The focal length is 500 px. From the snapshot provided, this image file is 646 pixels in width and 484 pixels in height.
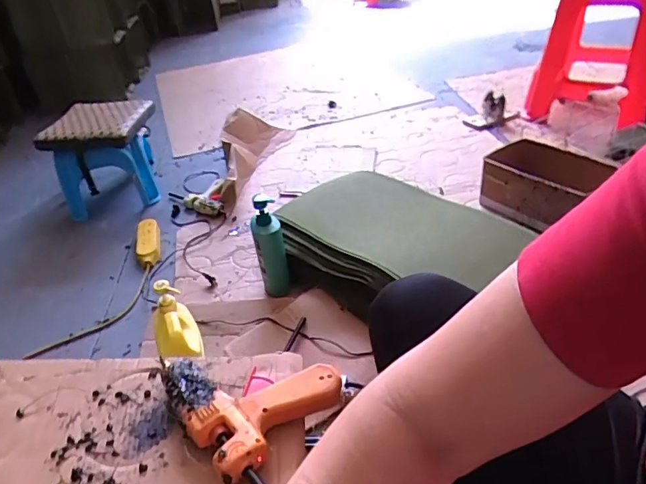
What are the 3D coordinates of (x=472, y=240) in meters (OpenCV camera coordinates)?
(0.321, -0.004, 1.093)

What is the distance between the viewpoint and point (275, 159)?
5.449ft

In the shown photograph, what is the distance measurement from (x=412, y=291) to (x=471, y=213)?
2.075 feet

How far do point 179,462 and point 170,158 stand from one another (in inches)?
57.31

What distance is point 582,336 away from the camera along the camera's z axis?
25.1cm

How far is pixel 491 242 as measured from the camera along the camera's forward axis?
3.559 ft

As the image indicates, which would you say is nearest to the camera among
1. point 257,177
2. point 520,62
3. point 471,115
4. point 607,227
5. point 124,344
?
point 607,227

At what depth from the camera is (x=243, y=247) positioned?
132.8 centimetres

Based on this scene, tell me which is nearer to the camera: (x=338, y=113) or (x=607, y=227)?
(x=607, y=227)

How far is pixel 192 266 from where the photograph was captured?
1274 millimetres

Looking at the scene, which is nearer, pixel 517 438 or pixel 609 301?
pixel 609 301

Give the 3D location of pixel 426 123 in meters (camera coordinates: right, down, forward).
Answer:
(0.370, -0.429, 1.818)

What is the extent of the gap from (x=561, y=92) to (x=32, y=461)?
1.826m

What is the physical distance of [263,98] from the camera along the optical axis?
204.1cm

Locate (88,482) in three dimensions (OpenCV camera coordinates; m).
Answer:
(-0.237, 0.244, 0.487)

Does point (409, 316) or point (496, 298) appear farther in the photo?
point (409, 316)

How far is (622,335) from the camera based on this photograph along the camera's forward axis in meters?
0.244

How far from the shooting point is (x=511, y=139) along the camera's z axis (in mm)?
1713

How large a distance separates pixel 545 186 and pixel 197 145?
1240mm

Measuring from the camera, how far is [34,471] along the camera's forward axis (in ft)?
1.635

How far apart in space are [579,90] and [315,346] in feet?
4.580

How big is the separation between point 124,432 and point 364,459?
1.125 ft

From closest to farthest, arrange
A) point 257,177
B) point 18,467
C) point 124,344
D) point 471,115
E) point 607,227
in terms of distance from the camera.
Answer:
1. point 607,227
2. point 18,467
3. point 124,344
4. point 257,177
5. point 471,115
